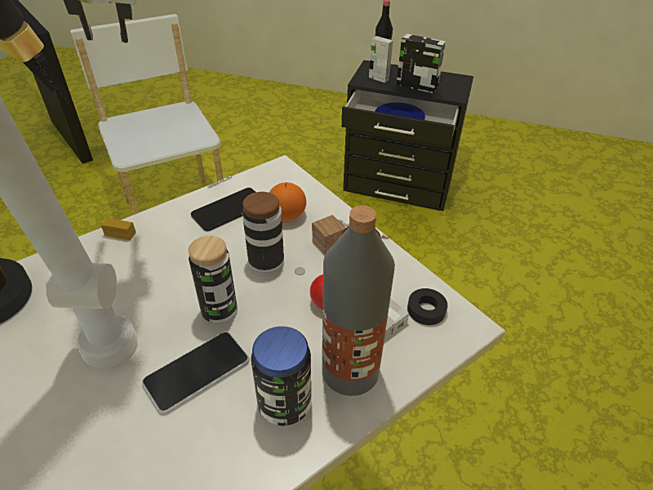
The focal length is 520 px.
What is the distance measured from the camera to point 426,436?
1.720 m

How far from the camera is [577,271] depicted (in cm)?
229.0

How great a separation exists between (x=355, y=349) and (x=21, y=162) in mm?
445

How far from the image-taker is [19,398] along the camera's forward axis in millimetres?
755

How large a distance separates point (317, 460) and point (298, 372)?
13.4cm

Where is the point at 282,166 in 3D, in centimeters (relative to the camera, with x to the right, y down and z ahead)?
(-10.2, -18.1, 119.5)

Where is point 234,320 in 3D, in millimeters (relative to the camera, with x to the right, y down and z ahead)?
(-153, 126, 865)

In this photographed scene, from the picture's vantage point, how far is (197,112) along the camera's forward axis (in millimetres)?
2350

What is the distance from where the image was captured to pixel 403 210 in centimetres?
258.5

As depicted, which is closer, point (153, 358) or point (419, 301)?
point (153, 358)

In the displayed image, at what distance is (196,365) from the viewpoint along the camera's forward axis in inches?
31.11

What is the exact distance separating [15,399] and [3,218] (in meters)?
2.094

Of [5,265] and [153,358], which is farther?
[5,265]

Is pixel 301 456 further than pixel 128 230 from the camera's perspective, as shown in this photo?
No

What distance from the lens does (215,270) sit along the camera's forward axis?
77.3cm

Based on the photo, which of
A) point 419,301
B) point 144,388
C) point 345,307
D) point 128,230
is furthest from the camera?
point 128,230

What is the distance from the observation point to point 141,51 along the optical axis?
7.150 ft

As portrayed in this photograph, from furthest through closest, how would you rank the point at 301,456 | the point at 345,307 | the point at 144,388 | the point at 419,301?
the point at 419,301 → the point at 144,388 → the point at 301,456 → the point at 345,307

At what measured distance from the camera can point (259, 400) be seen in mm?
708

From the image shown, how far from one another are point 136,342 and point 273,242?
27.2cm

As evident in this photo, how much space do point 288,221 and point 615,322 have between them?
1.649 meters

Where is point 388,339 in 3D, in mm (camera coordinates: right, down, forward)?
(101, 153, 841)

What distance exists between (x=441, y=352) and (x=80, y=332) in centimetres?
56.3
